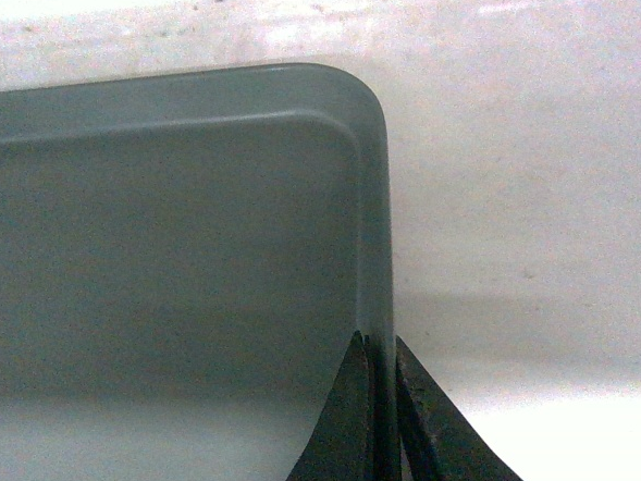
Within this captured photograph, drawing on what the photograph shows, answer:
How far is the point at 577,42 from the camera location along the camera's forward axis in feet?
0.624

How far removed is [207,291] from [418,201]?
0.252ft

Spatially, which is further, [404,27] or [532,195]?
[404,27]

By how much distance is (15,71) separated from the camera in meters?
0.237

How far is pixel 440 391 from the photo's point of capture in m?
0.078

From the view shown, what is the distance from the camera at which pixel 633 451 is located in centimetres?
9.6

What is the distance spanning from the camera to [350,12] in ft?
0.734

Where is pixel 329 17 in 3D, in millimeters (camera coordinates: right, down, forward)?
(4, -114, 223)

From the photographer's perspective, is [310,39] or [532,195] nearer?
[532,195]

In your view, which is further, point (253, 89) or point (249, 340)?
point (253, 89)

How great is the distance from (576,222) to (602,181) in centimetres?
2.2

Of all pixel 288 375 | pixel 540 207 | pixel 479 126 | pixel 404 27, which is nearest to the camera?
pixel 288 375

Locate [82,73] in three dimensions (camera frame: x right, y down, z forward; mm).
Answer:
(-123, -87, 228)

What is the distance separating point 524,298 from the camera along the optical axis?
12.3 cm

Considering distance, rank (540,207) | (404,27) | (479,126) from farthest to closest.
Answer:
(404,27) > (479,126) > (540,207)

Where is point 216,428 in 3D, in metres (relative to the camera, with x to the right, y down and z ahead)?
(-0.024, 0.044, 0.100)

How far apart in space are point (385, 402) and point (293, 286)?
42 millimetres

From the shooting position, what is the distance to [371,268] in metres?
0.118

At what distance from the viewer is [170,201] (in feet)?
0.469

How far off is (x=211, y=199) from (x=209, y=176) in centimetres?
1.0

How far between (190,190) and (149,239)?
21mm

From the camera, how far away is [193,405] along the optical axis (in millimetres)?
103

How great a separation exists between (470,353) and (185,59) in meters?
0.194
